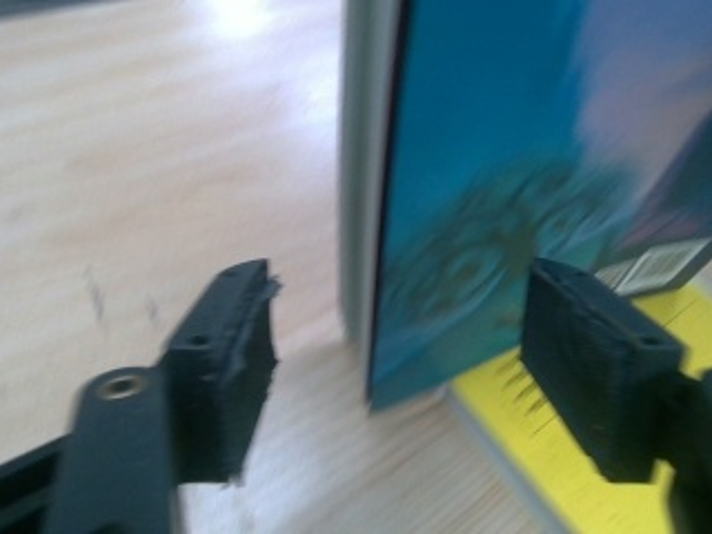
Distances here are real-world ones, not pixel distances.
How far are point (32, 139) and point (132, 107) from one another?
0.199 feet

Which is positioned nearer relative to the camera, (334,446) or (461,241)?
(461,241)

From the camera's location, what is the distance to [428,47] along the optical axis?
0.295 ft

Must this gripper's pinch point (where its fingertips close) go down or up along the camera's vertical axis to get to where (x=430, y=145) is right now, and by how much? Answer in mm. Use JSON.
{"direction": "up", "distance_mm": 34}

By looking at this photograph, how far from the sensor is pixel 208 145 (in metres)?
0.293

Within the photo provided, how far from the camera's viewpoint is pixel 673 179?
0.162 meters

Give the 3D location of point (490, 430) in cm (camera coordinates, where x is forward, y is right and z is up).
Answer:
(18.4, 5.1, -6.2)

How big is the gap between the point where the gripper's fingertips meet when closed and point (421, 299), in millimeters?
36

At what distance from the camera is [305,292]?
0.772 ft

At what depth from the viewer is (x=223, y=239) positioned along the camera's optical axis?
0.820ft

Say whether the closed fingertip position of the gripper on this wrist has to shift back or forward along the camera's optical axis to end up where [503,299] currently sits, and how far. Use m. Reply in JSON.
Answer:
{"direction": "forward", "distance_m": 0.057}

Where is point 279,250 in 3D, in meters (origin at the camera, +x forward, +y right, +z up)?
(0.250, -0.040, 0.009)

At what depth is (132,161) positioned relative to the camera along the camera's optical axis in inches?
10.94

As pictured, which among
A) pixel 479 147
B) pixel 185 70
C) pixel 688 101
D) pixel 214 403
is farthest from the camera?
pixel 185 70

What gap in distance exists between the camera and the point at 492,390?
0.192m

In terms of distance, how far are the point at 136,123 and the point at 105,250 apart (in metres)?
0.102

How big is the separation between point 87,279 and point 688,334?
0.927 ft

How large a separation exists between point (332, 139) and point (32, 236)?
0.176 meters

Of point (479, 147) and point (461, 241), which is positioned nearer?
point (479, 147)

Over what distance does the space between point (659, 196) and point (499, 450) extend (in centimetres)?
10.8

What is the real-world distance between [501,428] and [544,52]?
13.5 cm

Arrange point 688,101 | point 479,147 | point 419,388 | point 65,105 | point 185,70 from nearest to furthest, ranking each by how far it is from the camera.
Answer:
point 479,147 → point 688,101 → point 419,388 → point 65,105 → point 185,70

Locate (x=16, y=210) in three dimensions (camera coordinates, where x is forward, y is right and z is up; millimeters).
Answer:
(249, -178, 30)

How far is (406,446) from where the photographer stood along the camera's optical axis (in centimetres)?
19.6

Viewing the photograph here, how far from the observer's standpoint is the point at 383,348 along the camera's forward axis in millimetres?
158

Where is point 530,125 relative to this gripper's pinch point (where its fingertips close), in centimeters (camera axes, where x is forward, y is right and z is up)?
(0.2, 3.4, 4.1)

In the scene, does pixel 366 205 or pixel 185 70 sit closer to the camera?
pixel 366 205
